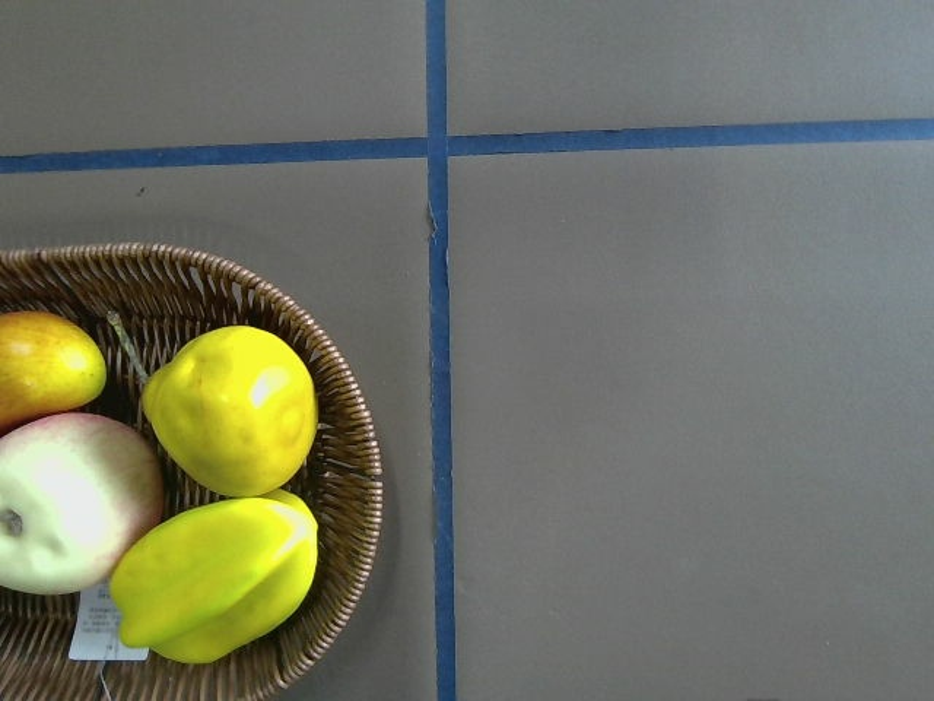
Query: Please check if the rounder yellow fruit at (231, 405)'s width goes beyond 4in.
Result: No.
